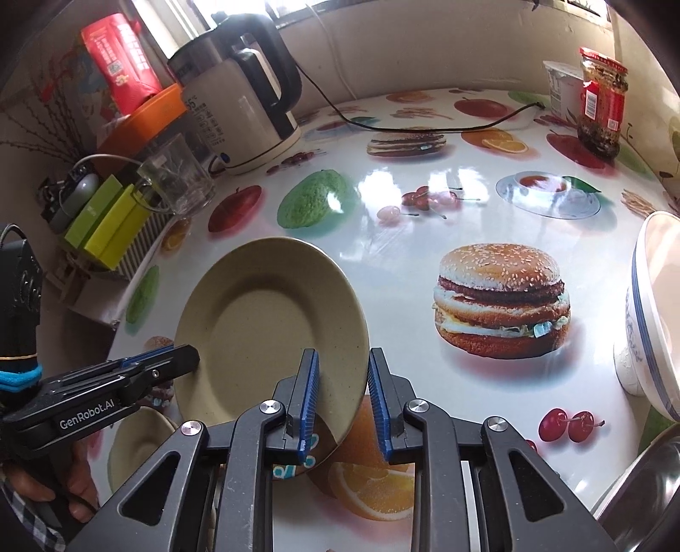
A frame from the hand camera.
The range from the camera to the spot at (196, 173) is 31.5 centimetres.
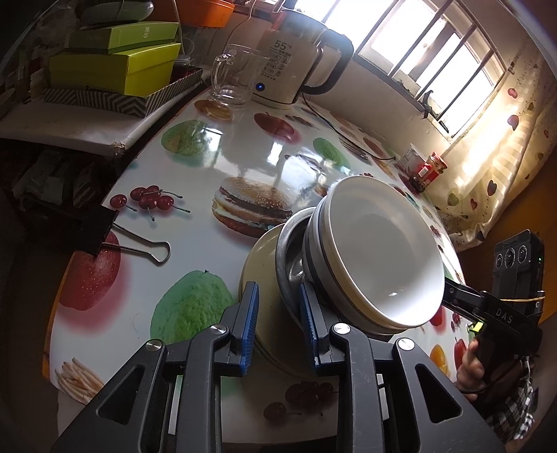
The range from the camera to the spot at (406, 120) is 60.3 centimetres.
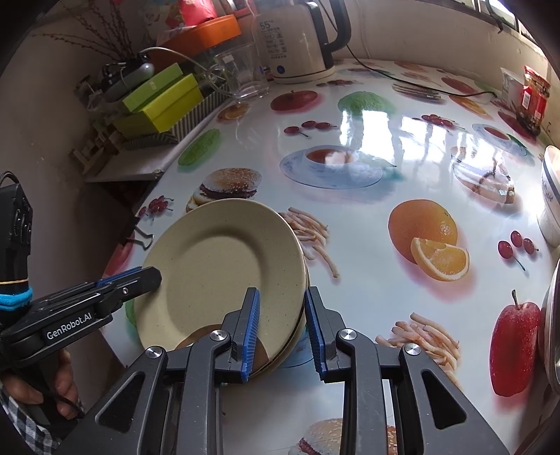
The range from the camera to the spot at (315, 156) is 22.3 centimetres.
